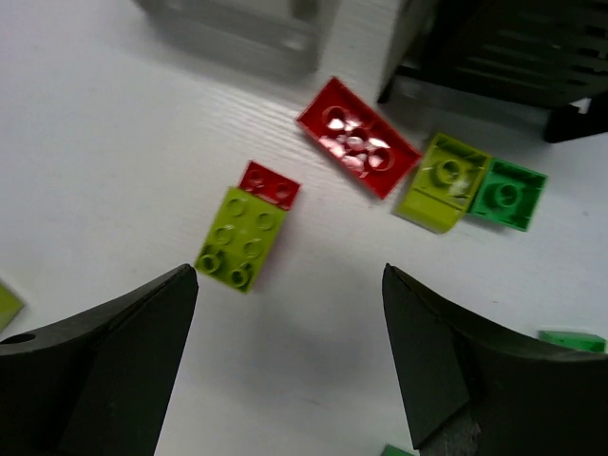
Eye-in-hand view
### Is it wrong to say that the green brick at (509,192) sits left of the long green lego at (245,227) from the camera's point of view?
Yes.

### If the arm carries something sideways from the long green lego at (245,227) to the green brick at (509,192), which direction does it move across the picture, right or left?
Right.

